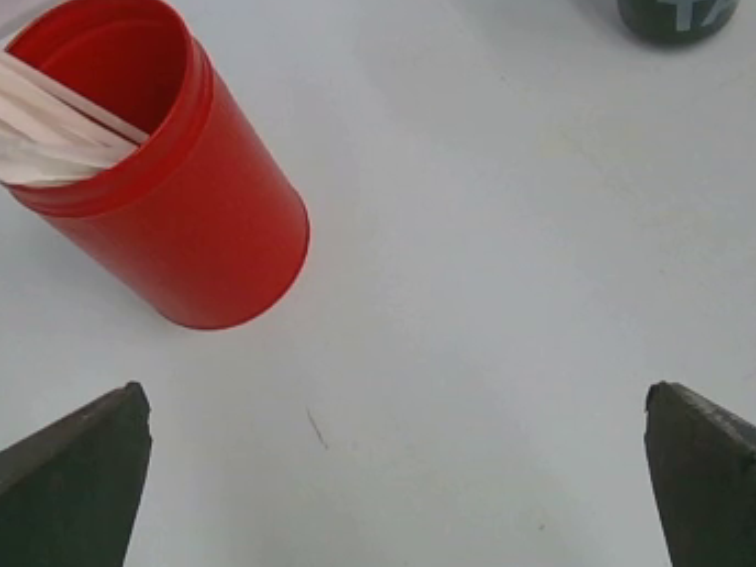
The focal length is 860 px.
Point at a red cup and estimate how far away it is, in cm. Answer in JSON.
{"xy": [198, 220], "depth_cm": 39.4}
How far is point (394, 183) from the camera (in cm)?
49.6
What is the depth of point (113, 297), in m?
0.512
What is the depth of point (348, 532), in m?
0.422
